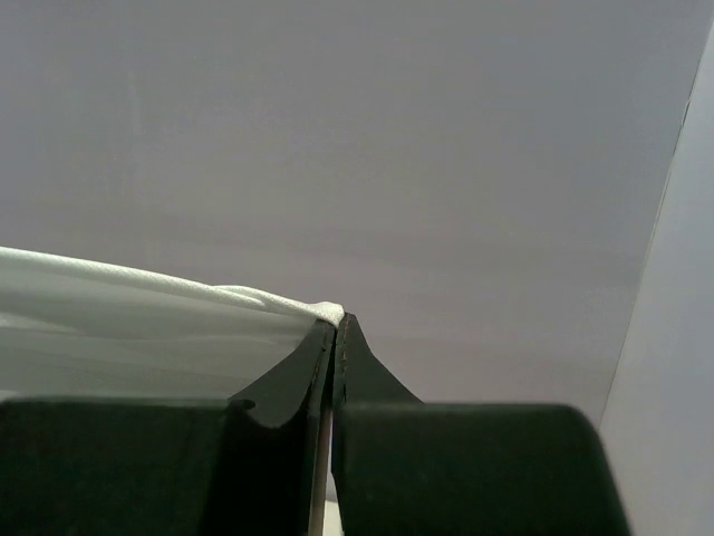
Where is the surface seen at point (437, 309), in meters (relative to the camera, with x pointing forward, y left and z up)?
(0.728, -0.134, -0.058)

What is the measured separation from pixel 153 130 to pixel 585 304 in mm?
752

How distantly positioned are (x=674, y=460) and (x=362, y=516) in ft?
2.171

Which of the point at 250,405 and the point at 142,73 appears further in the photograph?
the point at 142,73

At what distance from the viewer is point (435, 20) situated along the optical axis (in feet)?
1.947

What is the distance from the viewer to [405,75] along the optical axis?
0.623 m

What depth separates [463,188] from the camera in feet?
2.160

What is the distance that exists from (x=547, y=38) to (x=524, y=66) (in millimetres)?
42

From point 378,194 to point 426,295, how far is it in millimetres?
182

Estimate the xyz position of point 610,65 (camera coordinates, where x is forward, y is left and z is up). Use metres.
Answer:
(0.574, -0.337, 0.278)

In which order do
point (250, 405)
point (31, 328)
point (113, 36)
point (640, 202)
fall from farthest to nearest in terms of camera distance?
point (113, 36)
point (640, 202)
point (31, 328)
point (250, 405)

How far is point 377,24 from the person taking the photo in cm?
60.8

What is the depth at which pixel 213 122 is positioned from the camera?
69.5 centimetres

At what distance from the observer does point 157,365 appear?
0.752ft

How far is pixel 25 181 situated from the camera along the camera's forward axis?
791 mm

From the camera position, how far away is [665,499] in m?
0.533

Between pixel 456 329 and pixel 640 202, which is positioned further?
pixel 456 329
